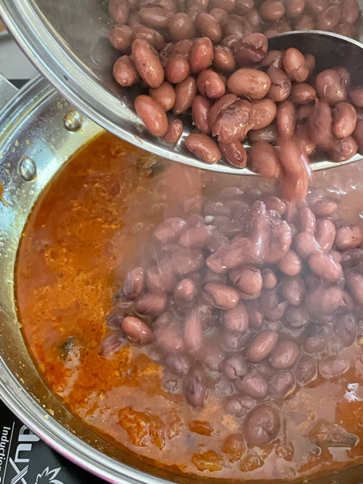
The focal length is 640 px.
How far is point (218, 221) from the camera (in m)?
0.276
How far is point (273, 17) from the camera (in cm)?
26.1
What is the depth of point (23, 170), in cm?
29.2
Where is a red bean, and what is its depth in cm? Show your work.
Location: (147, 63)
Opposite edges: (136, 39), (158, 86)
Apparent size = √((158 - 136)² + (86 - 39)²) = 52 px
Physical size ≈ 1.9 cm
Depth = focal length · physical size / apparent size = 640 · 1.9 / 52 = 23.4 cm
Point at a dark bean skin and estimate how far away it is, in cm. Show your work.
Location: (195, 386)
Opposite edges: (195, 366), (195, 407)
Apparent size = 407 - 366 = 41 px
Physical size ≈ 1.6 cm
Depth = focal length · physical size / apparent size = 640 · 1.6 / 41 = 25.0 cm
